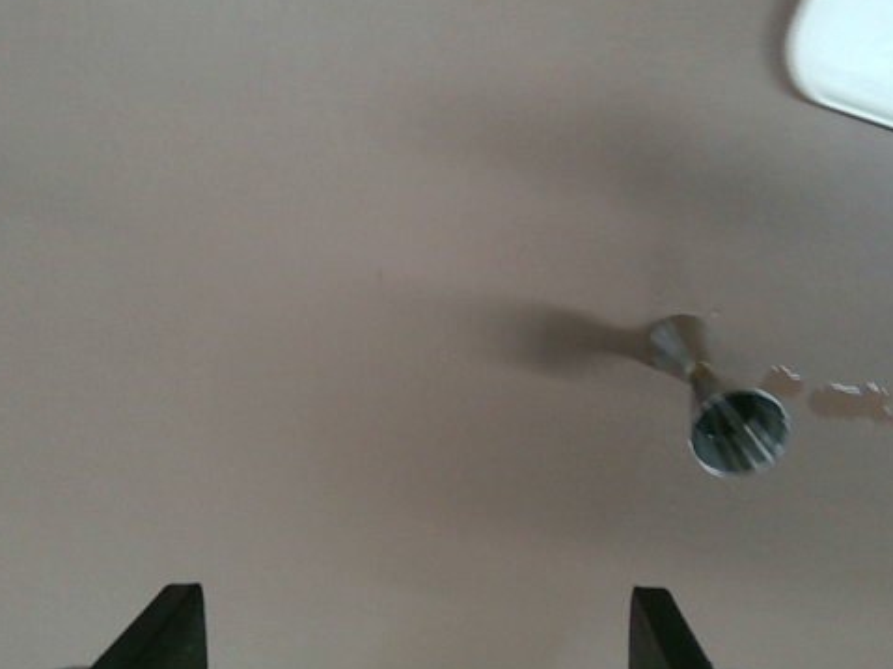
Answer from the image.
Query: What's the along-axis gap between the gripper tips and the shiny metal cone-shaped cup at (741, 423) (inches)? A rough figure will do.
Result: 8
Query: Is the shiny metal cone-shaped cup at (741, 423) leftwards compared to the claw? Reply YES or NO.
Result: NO.
